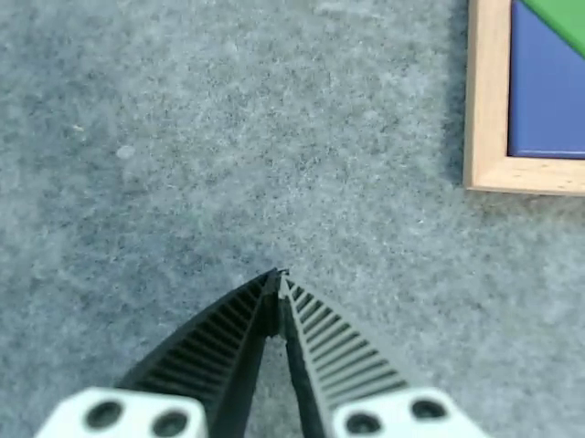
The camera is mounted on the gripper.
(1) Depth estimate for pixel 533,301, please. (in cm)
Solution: 12.6 cm
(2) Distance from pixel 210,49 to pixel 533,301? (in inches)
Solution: 5.2 in
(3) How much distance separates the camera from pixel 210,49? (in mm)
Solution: 140 mm
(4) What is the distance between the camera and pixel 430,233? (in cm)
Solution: 13.0 cm
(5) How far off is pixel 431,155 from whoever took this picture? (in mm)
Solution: 132 mm
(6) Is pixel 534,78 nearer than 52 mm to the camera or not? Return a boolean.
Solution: False
